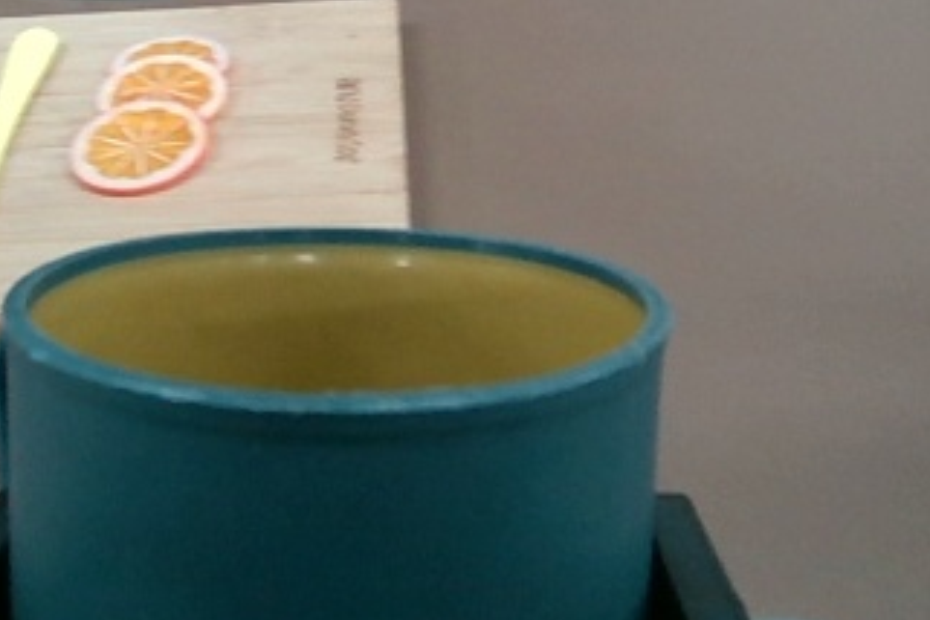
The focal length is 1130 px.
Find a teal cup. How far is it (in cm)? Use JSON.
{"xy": [328, 470], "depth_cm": 9.7}
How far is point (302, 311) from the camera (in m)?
0.157
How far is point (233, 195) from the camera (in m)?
0.444
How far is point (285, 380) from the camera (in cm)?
15.7
